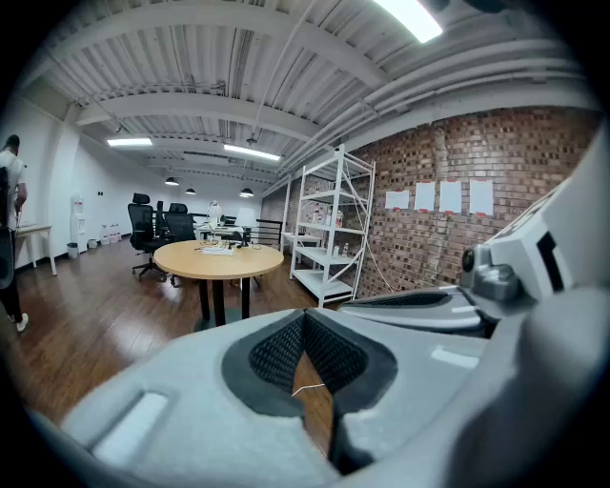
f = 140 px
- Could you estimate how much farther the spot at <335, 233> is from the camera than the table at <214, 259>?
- about 5 ft
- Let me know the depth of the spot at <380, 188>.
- about 6 ft
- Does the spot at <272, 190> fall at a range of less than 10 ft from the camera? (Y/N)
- N
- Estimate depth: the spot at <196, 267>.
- about 2 ft
